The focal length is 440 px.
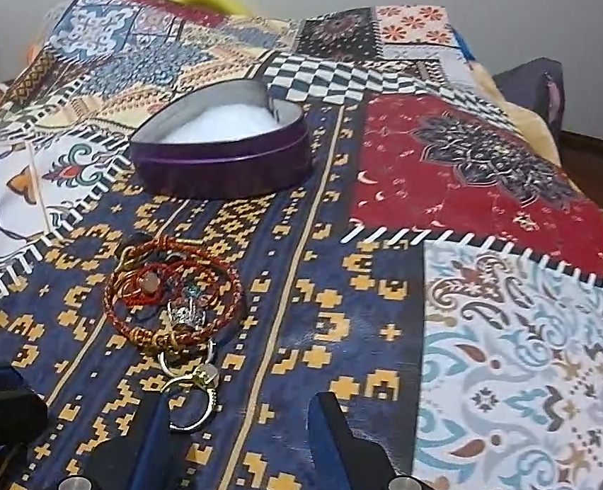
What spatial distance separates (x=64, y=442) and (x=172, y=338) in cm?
5.2

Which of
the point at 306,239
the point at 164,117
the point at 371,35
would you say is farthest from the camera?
the point at 371,35

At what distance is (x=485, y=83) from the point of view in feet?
1.89

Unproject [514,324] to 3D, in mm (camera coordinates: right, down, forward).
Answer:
(79, 27, 146)

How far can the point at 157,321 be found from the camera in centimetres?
16.3

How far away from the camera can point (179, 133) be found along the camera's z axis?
0.844 feet

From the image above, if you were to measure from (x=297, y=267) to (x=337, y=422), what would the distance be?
0.08 m

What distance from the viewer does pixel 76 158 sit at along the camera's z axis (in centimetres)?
27.6

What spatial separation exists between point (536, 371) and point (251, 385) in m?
0.10

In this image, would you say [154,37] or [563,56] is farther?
[563,56]

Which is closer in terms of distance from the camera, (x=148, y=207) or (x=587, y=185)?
(x=148, y=207)

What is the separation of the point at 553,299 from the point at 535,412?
0.192 feet

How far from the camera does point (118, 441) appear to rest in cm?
8.5

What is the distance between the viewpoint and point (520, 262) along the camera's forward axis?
0.18 meters

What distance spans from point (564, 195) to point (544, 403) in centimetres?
15.8

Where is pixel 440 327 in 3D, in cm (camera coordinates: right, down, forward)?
(5.0, 2.8, 14.7)

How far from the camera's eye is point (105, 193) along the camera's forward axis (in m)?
0.25

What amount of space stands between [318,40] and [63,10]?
0.45m

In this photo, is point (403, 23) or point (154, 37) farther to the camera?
point (403, 23)

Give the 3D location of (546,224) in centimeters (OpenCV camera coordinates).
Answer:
(12.9, -1.4, 20.5)

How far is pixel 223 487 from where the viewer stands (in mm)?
109

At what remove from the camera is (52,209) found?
0.782 feet

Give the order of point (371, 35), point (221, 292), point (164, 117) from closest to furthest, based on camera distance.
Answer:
point (221, 292) → point (164, 117) → point (371, 35)
